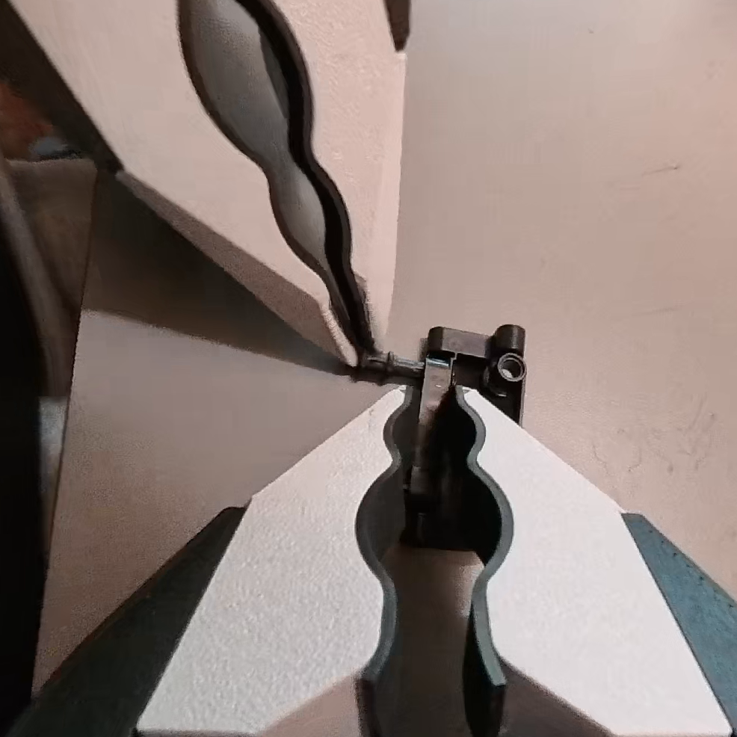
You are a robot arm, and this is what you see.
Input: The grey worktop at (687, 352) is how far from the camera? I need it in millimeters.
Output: around 168 millimeters
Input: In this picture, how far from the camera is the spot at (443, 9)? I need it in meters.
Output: around 0.211 meters
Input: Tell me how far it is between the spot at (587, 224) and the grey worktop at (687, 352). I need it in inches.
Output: around 1.9 inches
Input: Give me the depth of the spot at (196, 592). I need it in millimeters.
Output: around 79 millimeters
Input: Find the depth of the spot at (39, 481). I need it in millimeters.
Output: around 147 millimeters
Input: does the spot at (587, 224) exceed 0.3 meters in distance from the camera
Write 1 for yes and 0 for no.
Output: 0
